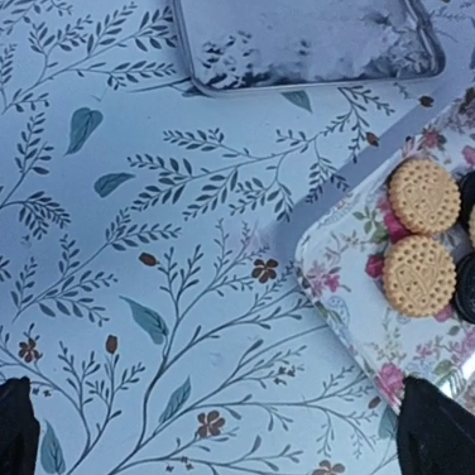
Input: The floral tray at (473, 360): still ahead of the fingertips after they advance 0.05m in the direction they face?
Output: yes
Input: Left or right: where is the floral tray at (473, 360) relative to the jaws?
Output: right
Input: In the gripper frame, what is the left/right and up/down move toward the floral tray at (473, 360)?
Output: right: 0.160m; down: 0.105m
